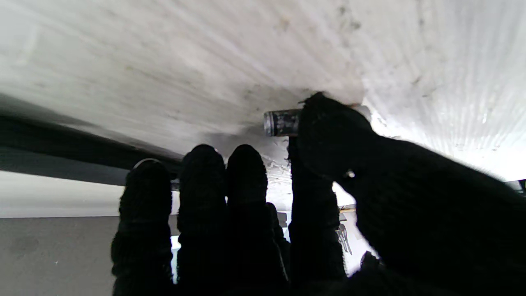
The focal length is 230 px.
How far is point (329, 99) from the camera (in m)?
0.080
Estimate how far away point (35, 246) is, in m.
0.332
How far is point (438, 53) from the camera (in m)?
0.067
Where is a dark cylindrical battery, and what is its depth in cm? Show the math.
Pixel: (281, 123)
Edge pixels: (282, 110), (283, 136)
Apparent span = √((283 - 282)² + (136 - 110)²) = 26 px
Physical span ≈ 1.0 cm
Depth = focal length · physical span / apparent span = 230 · 1.0 / 26 = 8.8 cm
